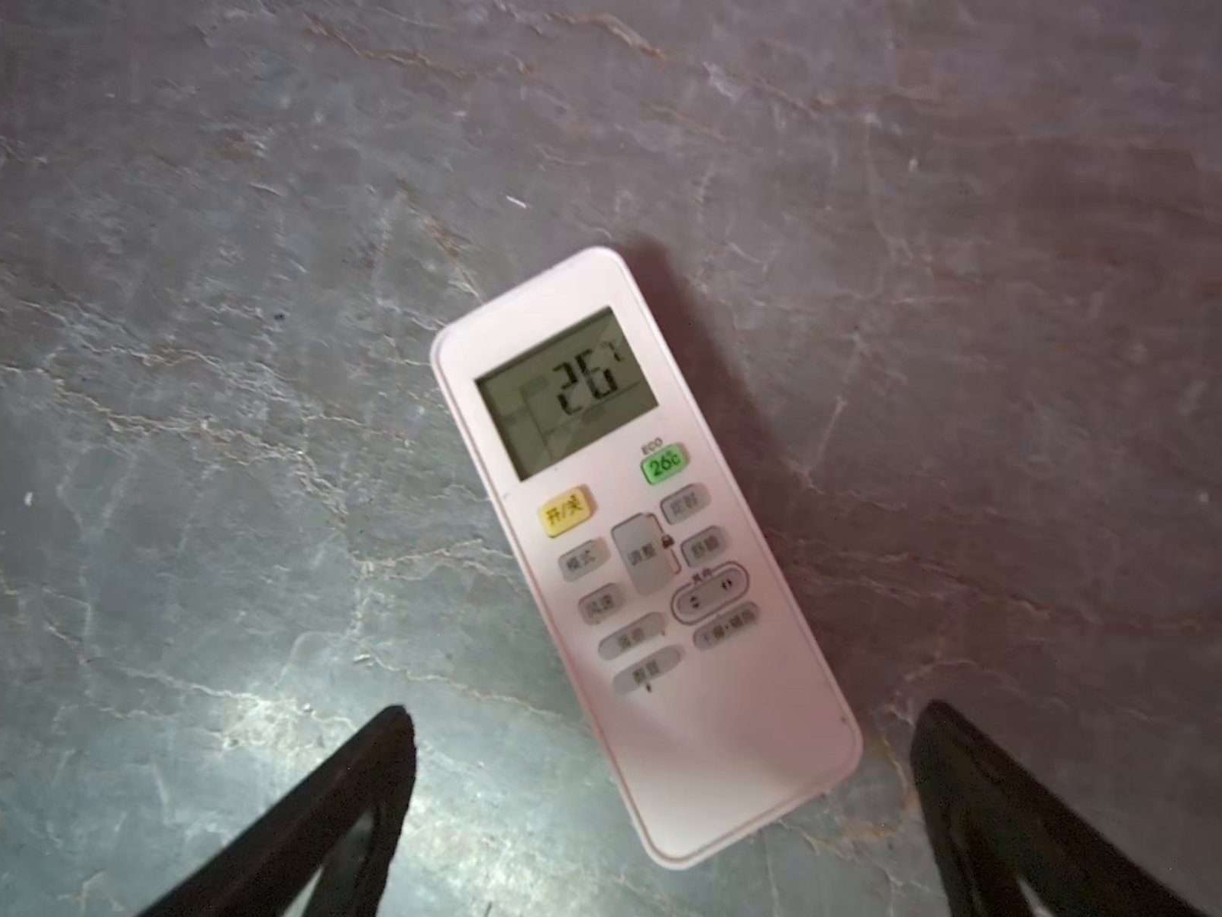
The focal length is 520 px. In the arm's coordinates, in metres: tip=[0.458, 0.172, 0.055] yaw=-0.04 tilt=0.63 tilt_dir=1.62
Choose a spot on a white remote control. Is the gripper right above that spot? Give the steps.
White remote control: pixel (728, 733)
Spot straight below the gripper: (657, 696)
Gap right in the image ~ 0.016 m
Gap up in the image ~ -0.007 m
Image right, in the arm's axes = (cos(yaw), sin(yaw)) = (cos(-0.04), sin(-0.04)) = (0.999, -0.040)
Image up, in the arm's axes = (-sin(yaw), cos(yaw)) = (0.040, 0.999)
Move = gap right * image right + gap up * image up = 0.016 * (0.999, -0.040) + (-0.007) * (0.040, 0.999) = (0.016, -0.008) m
New position = tip + move = (0.458, 0.172) + (0.016, -0.008) = (0.474, 0.164) m
Distance to move = sqrt(0.016**2 + (-0.008)**2) = 0.018 m
Lined up (within 0.02 m)? 0.018 < 0.02, so yes
